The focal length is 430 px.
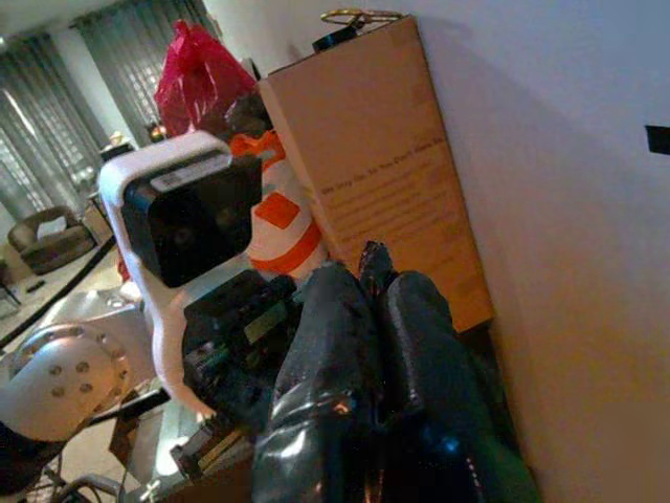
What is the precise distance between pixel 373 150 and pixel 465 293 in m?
0.22

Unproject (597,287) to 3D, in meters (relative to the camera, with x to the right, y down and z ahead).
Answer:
(0.231, 0.037, 0.365)

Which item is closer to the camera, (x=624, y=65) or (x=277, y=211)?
(x=624, y=65)

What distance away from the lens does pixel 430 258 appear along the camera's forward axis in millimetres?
526

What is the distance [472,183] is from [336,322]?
0.45 metres

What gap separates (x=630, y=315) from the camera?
0.34 meters

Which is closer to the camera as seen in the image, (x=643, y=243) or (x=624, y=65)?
(x=624, y=65)

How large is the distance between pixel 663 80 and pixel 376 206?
30.0 cm

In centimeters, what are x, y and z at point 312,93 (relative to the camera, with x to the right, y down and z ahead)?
(-2.1, -16.4, 45.7)

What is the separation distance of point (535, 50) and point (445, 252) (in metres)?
0.26

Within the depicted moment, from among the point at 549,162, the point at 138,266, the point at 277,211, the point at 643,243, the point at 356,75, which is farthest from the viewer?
the point at 277,211

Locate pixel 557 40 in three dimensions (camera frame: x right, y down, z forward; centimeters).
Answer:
(15.7, -14.2, 29.1)

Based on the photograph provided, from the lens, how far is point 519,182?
0.40 m

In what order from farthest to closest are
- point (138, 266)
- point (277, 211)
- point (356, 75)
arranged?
point (277, 211)
point (356, 75)
point (138, 266)

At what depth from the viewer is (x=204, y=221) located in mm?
153

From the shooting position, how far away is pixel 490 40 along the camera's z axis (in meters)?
0.36

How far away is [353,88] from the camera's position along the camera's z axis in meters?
0.46

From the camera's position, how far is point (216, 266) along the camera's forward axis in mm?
168

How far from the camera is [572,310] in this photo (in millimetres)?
414

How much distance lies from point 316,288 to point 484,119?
388mm

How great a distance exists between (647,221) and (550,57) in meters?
0.13

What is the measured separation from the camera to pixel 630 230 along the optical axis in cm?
30.3
